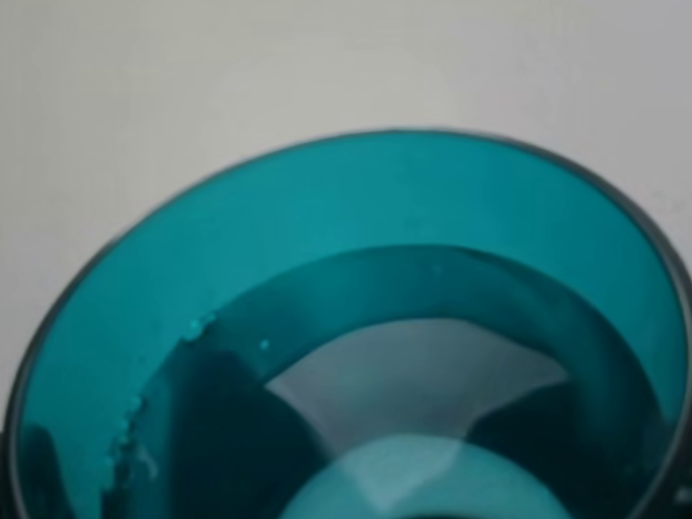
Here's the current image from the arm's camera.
What is the distance between the camera and the spot at (x=675, y=232)? I need it in cm. Digits only.
22.7

Measure the straight-line distance from the spot at (x=47, y=57) to the spot at (x=358, y=18). I need it in cm. Digits only.
14.6

Say the depth of the spot at (x=296, y=78). I need it in cm. Digits only.
32.0

Which is the closer of the two, the spot at (x=47, y=57) or the spot at (x=7, y=260)?
spot at (x=7, y=260)

what's the real distance the spot at (x=399, y=111) to the spot at (x=675, y=232)
I need it in cm. Digits only.
10.6

